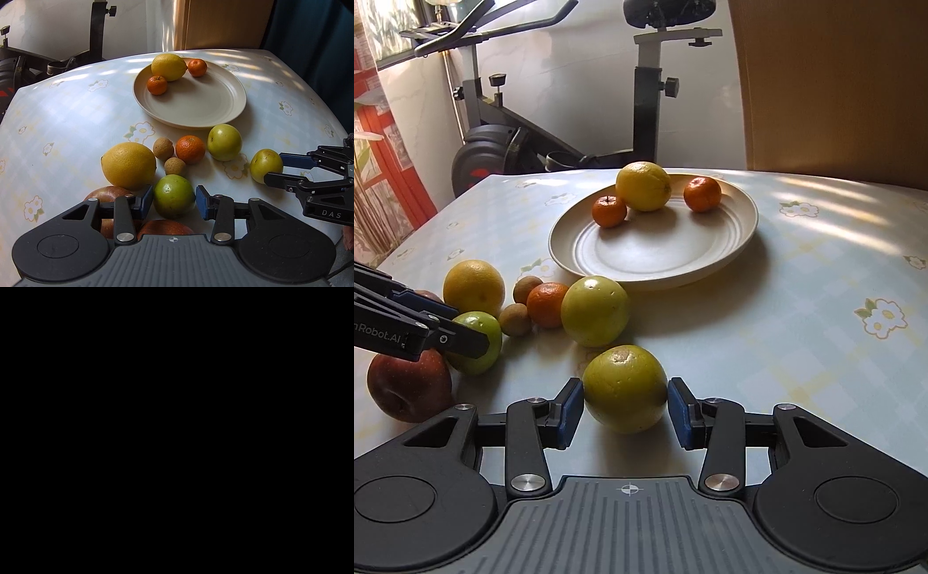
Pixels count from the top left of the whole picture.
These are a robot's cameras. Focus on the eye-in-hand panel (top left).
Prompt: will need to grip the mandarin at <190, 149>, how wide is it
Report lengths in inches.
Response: 1.5 in

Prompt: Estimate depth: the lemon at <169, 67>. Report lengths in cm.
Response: 26.2 cm

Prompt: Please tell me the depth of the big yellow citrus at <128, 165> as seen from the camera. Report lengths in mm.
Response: 157 mm

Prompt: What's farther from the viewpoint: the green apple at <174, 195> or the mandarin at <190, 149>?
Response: the mandarin

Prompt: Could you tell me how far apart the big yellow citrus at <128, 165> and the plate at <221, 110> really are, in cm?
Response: 18.6 cm

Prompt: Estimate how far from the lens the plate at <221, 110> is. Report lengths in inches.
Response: 10.5 in

